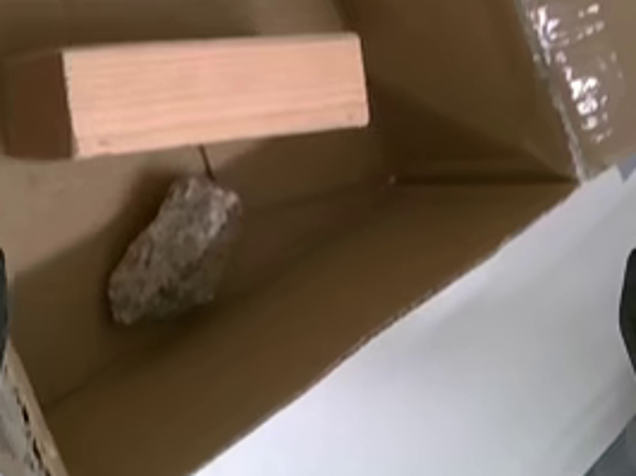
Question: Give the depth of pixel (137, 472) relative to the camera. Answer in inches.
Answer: 11.2 inches

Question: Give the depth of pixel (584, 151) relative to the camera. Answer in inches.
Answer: 15.0 inches

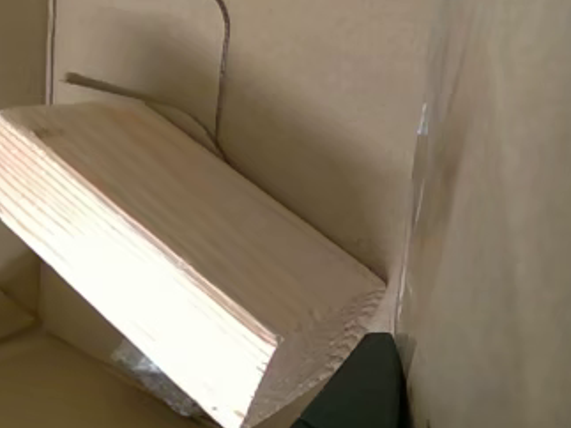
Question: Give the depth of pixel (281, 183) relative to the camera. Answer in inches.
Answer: 9.6 inches

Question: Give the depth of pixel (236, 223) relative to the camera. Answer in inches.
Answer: 8.5 inches

